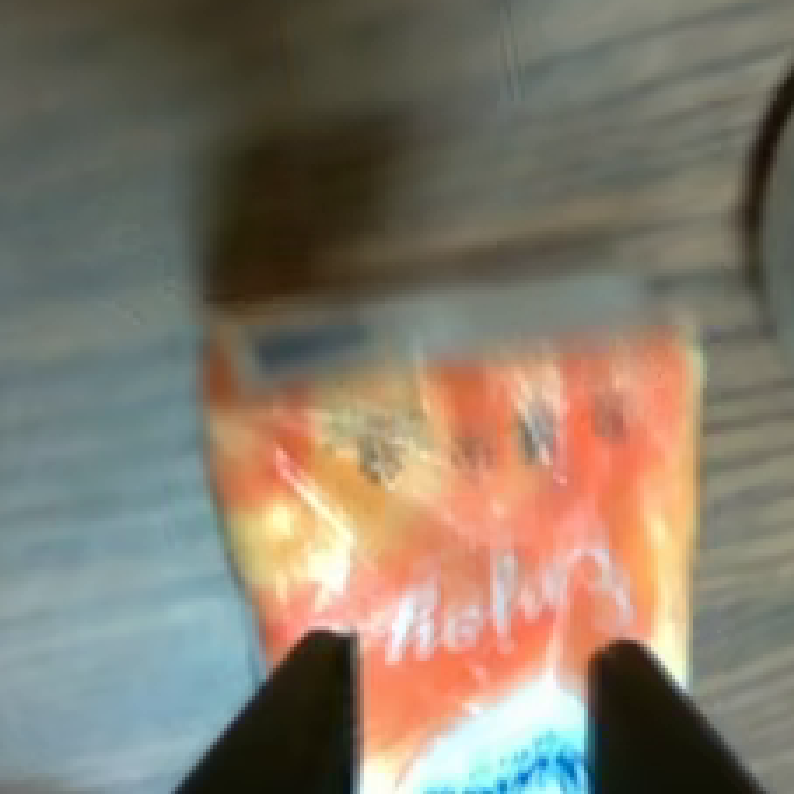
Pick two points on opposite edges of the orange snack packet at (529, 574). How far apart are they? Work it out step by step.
True size ≈ 4.6 cm
Endpoints: (256, 609), (687, 555)
Size in the image = √((687 − 256)² + (609 − 555)²) = 434 px
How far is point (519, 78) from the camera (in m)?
0.135
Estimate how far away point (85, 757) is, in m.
0.158
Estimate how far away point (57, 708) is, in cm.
15.4
